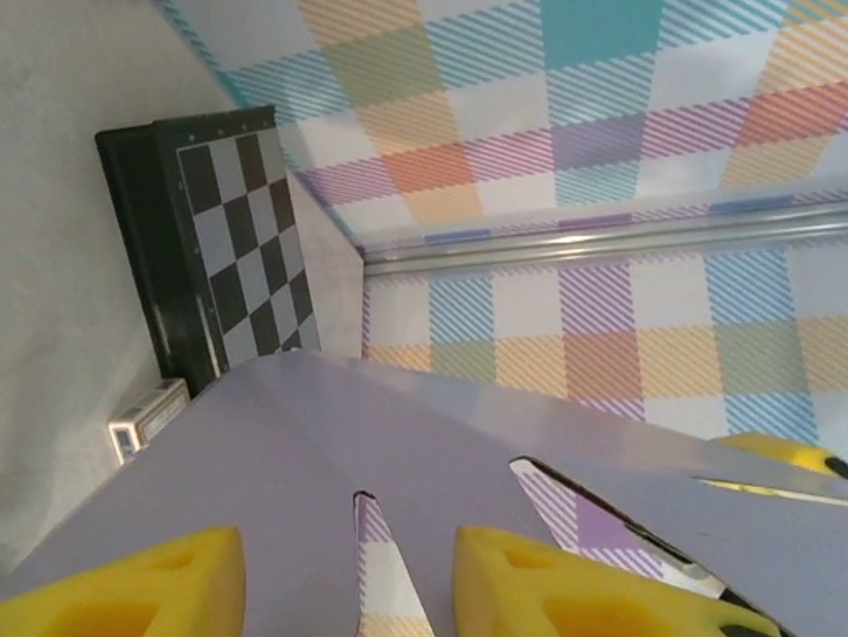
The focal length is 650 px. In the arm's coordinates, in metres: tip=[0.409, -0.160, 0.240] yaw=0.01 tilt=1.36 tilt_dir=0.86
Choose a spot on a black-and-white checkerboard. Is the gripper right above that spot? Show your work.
Black-and-white checkerboard: pixel (238, 241)
Spot straight below the gripper: left of the picture
Gap right in the picture ≈ 0.263 m
Gap up in the picture ≈ 0.213 m
Picture right, in the arm's axes = (cos(yaw), sin(yaw)) = (cos(0.01), sin(0.01)) = (1.000, 0.010)
Picture up, in the arm's axes = (-sin(yaw), cos(yaw)) = (-0.010, 1.000)
Move = gap right * picture right + gap up * picture up = 0.263 * (1.000, 0.010) + 0.213 * (-0.010, 1.000) = (0.261, 0.216) m
New position = tip + move = (0.409, -0.160) + (0.261, 0.216) = (0.670, 0.056) m
Distance to move = sqrt(0.261^2 + 0.216^2) = 0.339 m
Lined up (within 0.02 m)? 0.339 >= 0.02, so no
